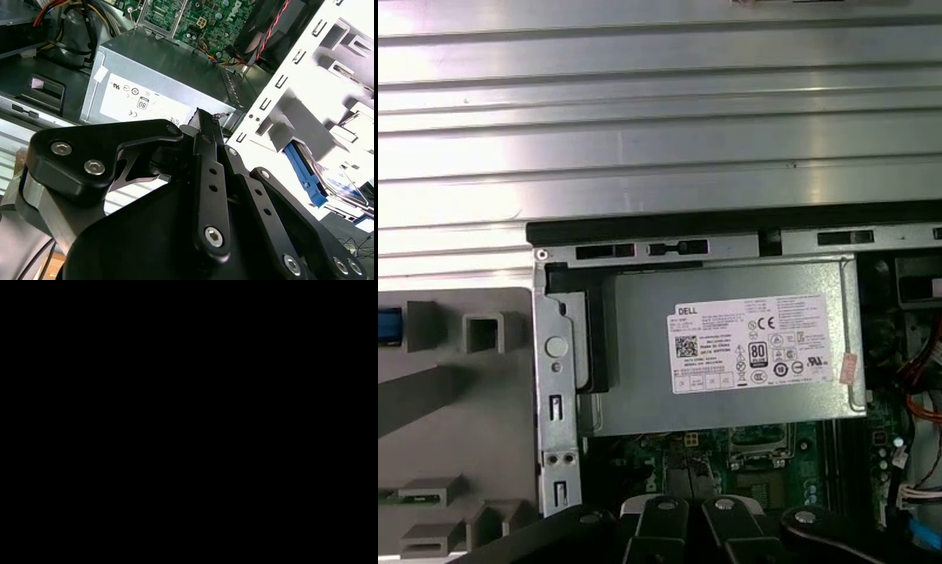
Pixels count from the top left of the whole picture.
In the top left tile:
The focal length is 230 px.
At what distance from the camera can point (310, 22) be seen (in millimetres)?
161

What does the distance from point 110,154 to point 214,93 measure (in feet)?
0.52

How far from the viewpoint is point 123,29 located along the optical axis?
12.55 inches

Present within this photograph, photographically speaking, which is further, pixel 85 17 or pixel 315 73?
pixel 315 73

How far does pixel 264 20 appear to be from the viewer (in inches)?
8.02

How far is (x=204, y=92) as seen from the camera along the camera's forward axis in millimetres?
214

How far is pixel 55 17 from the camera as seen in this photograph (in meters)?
0.30

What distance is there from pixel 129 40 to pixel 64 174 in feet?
0.67

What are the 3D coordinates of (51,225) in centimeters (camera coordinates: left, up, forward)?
(4.3, -2.7, 7.2)

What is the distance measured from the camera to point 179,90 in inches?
8.18

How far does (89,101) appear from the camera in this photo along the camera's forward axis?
0.22m

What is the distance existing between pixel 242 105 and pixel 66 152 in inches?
7.16

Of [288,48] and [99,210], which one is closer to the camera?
[99,210]

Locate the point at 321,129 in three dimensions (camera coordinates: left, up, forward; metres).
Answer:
(-0.168, 0.011, 0.284)

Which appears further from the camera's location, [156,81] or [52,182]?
[156,81]

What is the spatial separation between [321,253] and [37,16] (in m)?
0.34

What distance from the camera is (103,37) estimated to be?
0.33 meters

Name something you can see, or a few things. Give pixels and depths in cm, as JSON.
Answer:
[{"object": "power supply", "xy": [176, 71], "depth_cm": 22.7}]
